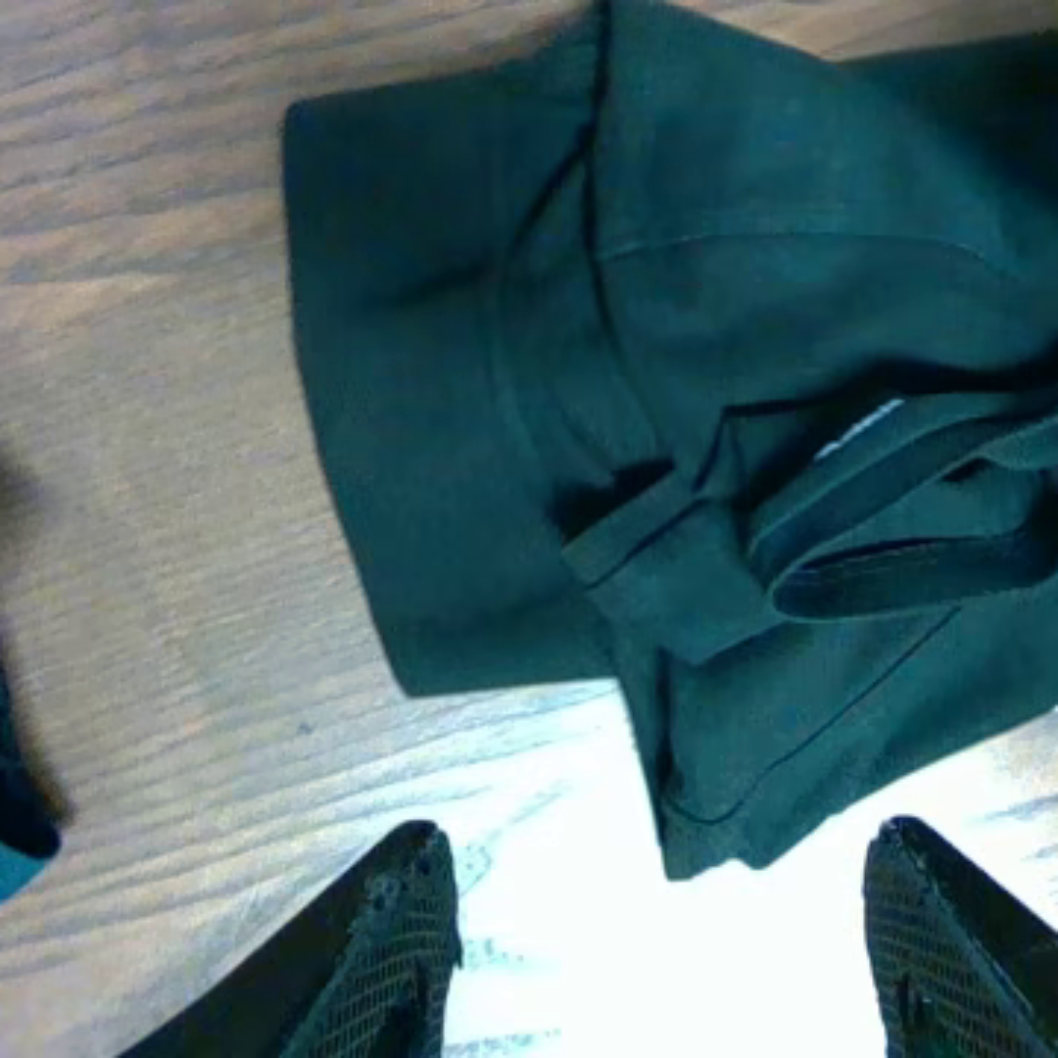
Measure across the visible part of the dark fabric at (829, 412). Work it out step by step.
True span ≈ 22.3 cm
Endpoints: (813, 826), (843, 69)
Span in the image = sqrt((843 - 813)^2 + (826 - 69)^2) = 758 px
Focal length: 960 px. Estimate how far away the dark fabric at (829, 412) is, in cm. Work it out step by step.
Distance = focal length * true span / span in the image = 960 * 22.3 / 758 = 28.2 cm
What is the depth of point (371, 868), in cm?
8.0
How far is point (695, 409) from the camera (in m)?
0.282
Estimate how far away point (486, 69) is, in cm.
28.7
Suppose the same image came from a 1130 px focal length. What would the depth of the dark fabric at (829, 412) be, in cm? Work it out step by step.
Distance = focal length * true span / span in the image = 1130 * 22.3 / 758 = 33.2 cm
